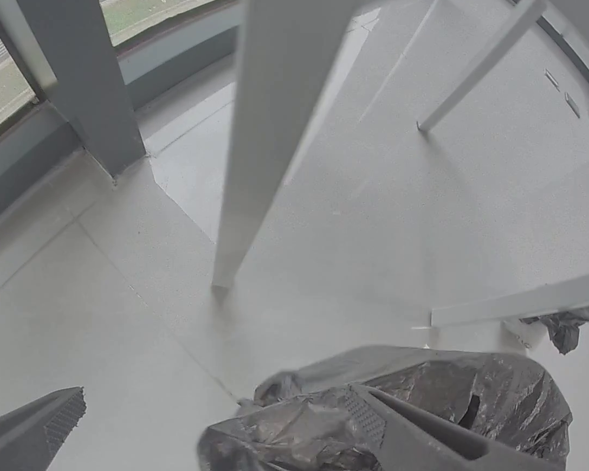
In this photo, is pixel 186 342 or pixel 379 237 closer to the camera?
pixel 186 342

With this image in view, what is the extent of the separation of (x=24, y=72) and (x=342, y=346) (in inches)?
22.52

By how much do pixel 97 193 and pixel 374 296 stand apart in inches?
16.49

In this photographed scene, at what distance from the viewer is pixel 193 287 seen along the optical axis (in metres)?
0.330

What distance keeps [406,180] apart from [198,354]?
0.432m

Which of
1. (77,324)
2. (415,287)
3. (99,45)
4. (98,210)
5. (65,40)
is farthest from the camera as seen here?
(415,287)

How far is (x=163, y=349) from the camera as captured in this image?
0.294m

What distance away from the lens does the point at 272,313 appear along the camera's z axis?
1.155ft

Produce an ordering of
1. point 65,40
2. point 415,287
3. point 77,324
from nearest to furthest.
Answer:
1. point 65,40
2. point 77,324
3. point 415,287

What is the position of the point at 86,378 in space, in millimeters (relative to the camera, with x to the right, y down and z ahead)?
(-241, 177, 250)

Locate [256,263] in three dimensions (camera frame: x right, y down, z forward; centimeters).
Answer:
(-4.9, 3.6, 36.6)

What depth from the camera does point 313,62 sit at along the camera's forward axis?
66mm

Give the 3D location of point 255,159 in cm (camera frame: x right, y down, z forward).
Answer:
(-1.4, -2.9, 10.4)

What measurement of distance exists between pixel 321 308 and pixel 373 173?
0.793 ft

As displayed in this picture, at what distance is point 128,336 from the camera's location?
0.933 ft

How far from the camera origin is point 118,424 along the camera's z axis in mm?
246

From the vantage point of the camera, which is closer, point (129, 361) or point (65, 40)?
point (65, 40)

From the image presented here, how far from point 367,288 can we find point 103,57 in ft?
1.391

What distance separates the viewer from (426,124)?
54.2cm

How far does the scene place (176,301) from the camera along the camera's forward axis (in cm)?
31.8

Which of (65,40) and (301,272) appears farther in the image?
(301,272)

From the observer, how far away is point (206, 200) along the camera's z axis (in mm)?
372

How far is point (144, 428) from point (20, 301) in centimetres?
23.9
